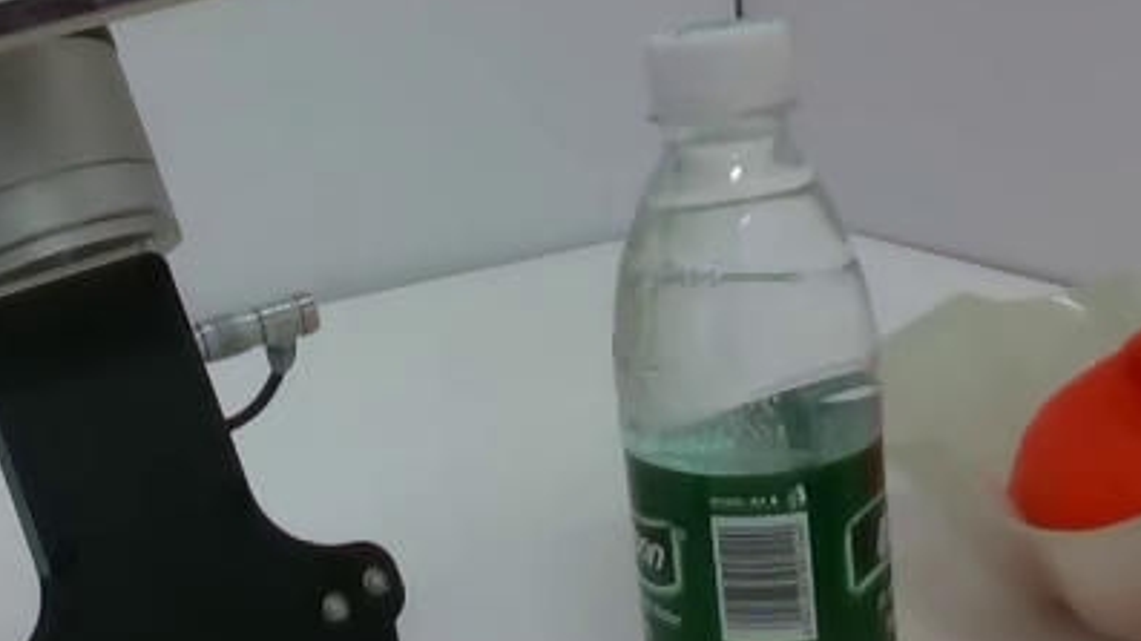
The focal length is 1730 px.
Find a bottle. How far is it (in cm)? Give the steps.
Position in the image: (754, 455)
Endpoints: (619, 417), (880, 398)
Span in pixels = √((880 - 619)² + (417 - 398)²) = 262 px
Real span ≈ 5.8 cm
Depth = focal length · real span / span in pixels = 1730 · 5.8 / 262 = 38.3 cm
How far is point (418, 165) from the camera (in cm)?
93.7
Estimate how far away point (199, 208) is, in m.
0.909
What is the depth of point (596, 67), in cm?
95.2
